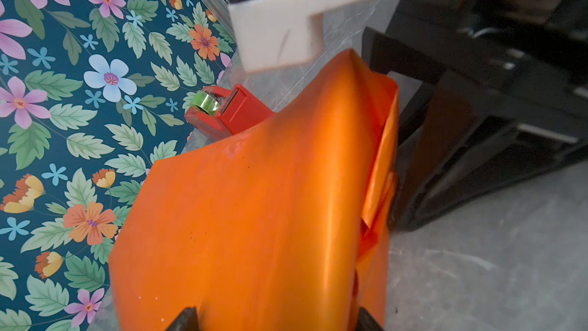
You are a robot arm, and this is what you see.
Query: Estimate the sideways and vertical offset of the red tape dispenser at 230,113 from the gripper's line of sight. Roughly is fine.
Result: left 5 cm and up 4 cm
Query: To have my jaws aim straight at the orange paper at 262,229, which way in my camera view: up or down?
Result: up
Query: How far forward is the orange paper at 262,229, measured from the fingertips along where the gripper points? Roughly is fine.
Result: 2 cm
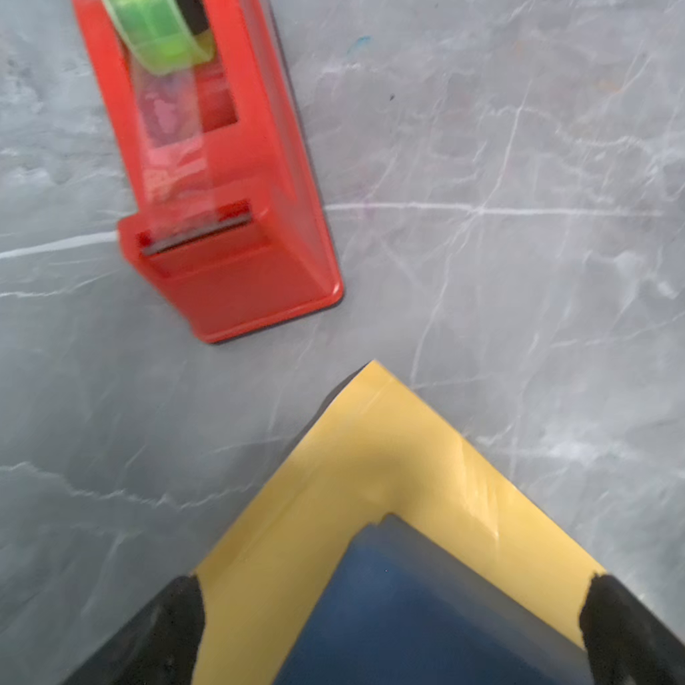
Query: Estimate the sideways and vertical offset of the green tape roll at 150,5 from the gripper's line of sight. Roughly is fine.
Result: left 7 cm and up 11 cm
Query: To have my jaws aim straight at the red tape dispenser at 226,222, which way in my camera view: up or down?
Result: up
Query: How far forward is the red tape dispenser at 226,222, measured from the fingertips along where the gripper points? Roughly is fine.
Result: 6 cm
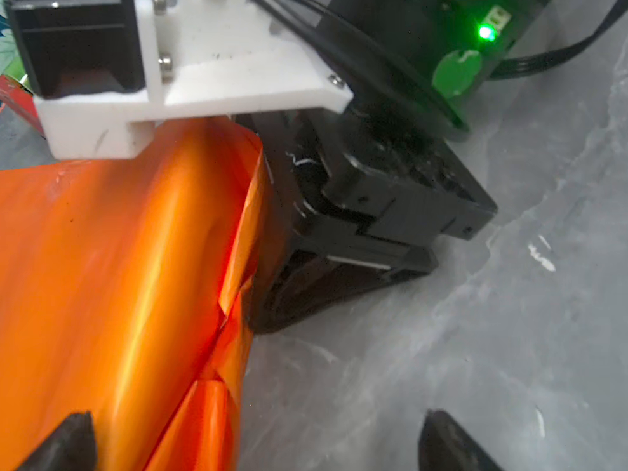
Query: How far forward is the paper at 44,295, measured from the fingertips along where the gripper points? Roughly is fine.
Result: 7 cm
